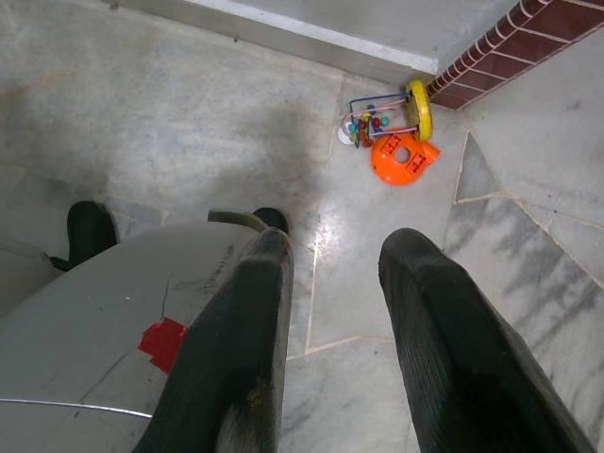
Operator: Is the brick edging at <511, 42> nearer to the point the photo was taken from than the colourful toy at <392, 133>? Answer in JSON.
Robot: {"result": true}
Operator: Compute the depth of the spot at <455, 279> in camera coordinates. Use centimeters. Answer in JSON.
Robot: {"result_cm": 7.0}
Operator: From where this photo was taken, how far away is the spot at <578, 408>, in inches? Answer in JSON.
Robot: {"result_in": 26.1}
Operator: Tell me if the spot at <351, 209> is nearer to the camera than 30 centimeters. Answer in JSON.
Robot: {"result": false}
